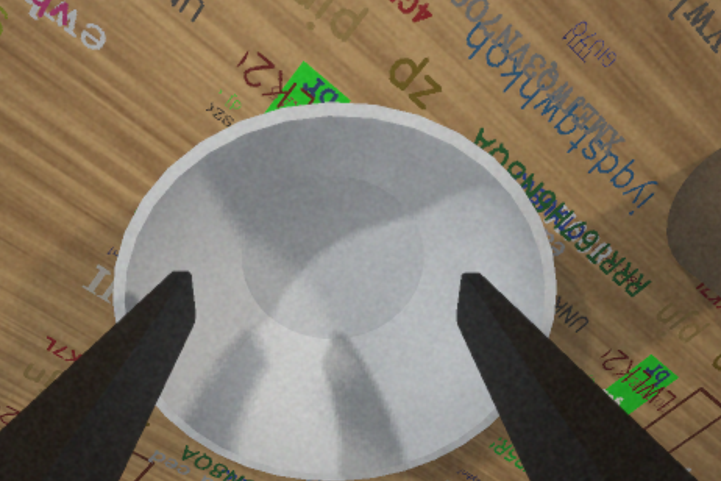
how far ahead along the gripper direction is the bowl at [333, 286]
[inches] Approximately 1.6 inches.
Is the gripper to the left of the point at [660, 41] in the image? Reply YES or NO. YES
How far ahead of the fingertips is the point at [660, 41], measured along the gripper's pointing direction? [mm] Around 46 millimeters to go.
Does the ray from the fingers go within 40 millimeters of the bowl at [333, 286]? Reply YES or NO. YES
